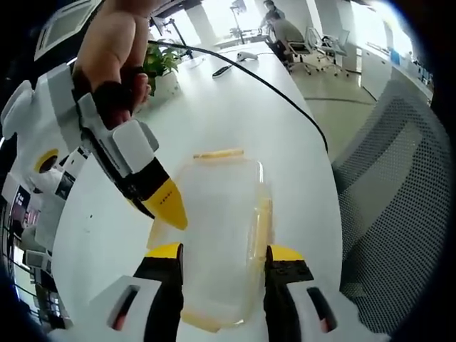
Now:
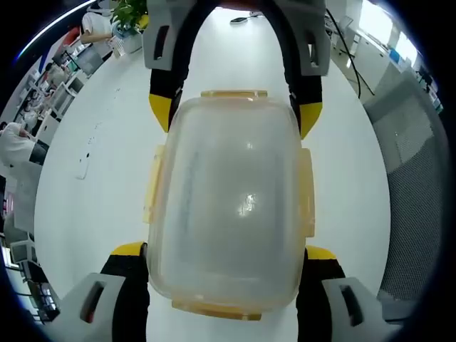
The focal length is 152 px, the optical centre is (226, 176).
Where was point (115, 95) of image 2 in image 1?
hidden
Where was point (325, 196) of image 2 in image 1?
[216, 295]
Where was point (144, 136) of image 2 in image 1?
[119, 216]
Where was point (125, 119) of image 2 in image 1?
[112, 196]
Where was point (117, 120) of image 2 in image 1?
[109, 194]
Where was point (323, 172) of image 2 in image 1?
[219, 274]
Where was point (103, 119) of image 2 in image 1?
[103, 189]
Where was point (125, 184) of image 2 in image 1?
[108, 247]
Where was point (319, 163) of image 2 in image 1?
[217, 265]
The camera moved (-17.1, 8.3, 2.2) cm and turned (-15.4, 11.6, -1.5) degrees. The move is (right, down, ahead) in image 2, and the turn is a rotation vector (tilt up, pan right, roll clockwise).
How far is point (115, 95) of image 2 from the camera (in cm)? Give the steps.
In image 1: hidden, so can't triangulate
Depth ≈ 29.1 cm
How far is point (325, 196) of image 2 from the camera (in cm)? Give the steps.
In image 1: (216, 295)
Lens distortion: too large to triangulate
Depth ≈ 15.5 cm
